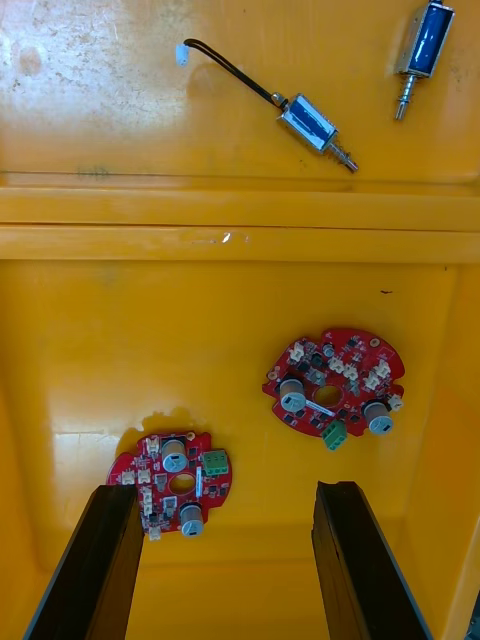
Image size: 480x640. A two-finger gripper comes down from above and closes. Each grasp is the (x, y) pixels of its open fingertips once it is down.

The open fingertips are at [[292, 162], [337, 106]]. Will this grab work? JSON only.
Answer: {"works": true}

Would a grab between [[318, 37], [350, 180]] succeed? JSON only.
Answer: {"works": false, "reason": "slips"}

